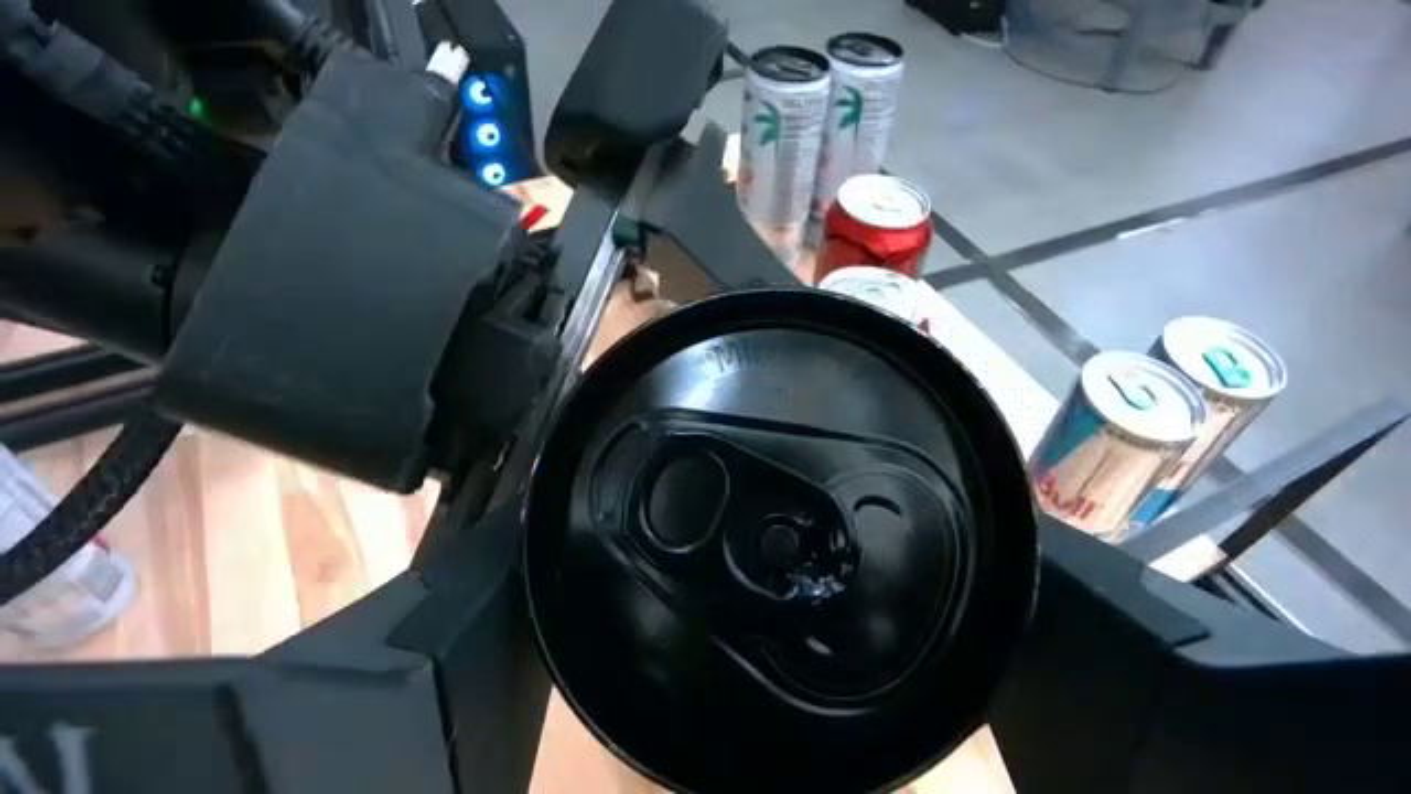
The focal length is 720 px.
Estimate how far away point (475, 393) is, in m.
0.145
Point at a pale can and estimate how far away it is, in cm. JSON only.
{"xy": [785, 76], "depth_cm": 46.2}
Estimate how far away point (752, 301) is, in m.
0.079
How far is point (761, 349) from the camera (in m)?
0.081
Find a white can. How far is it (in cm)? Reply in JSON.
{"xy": [71, 605], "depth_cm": 38.0}
